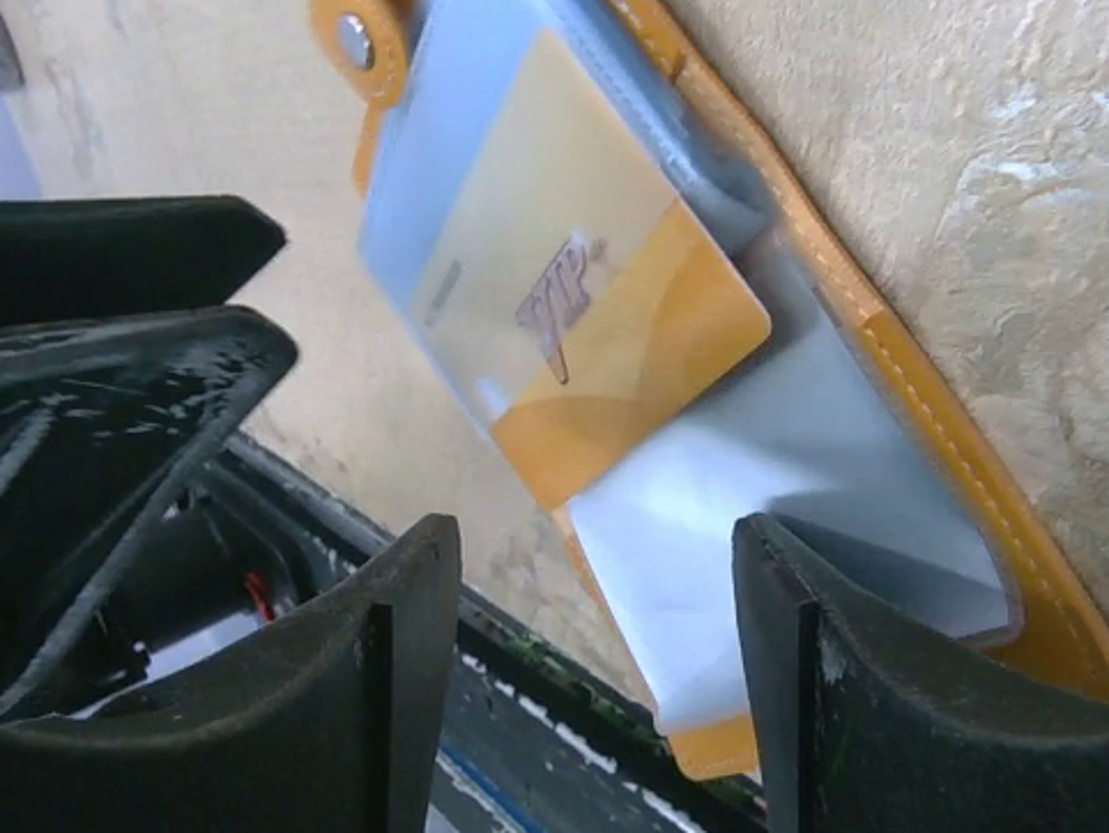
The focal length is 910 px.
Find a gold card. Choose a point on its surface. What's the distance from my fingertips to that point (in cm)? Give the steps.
Where the fingertips would meet: pixel (597, 534), depth ≈ 15.0 cm
Gold card: pixel (580, 309), depth ≈ 14.9 cm
Ahead = object depth − fingertip depth = 14.9 − 15.0 = -0.1 cm
Right of the fingertips ≈ -0.3 cm
Down from the fingertips ≈ -3.7 cm
Distance = √(ahead² + right² + down²) = √((-0.1)² + (-0.3)² + (-3.7)²) = 3.7 cm
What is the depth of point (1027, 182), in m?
0.099
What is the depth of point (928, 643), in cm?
9.1
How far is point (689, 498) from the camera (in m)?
0.158
